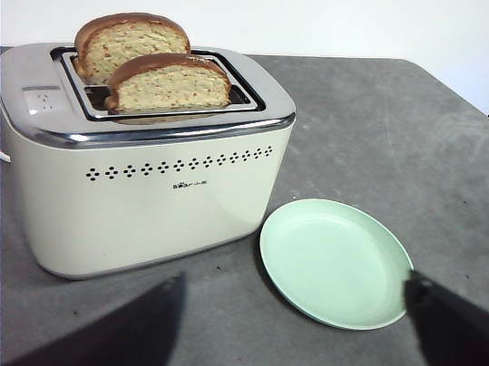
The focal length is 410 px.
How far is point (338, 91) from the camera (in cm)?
92.4
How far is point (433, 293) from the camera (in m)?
0.111
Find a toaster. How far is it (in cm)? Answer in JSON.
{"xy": [123, 191], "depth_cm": 34.8}
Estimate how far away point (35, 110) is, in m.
0.309
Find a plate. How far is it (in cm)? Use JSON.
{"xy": [333, 260], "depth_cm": 52.0}
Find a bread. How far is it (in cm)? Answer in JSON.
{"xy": [110, 40], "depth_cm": 36.5}
